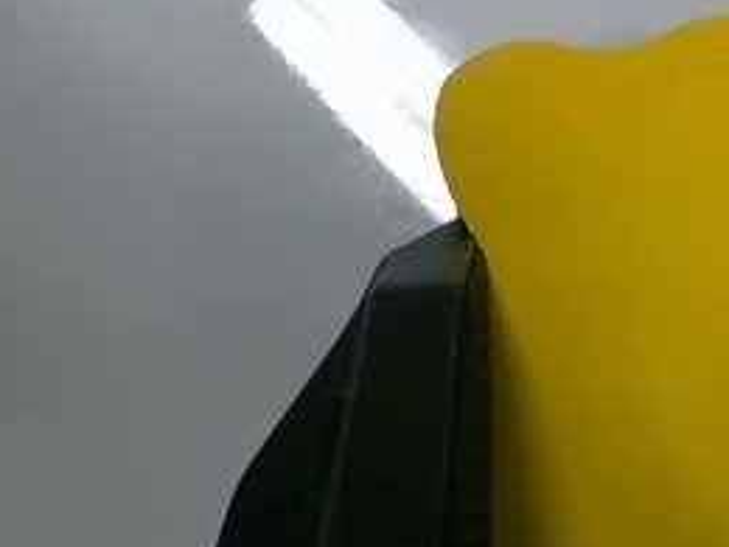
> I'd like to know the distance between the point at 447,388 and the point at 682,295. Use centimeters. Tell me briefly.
As the crow flies, the point at 447,388 to the point at 682,295 is 2.4 cm.
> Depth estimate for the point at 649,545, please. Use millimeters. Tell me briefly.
Along the camera's viewing axis, the point at 649,545 is 82 mm out.
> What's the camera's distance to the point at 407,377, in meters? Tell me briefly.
Seen from the camera, the point at 407,377 lies at a depth of 0.074 m.
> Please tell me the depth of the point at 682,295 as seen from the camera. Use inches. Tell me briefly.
The point at 682,295 sits 3.4 in from the camera.
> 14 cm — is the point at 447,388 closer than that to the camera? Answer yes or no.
yes
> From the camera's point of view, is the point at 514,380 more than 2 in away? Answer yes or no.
yes
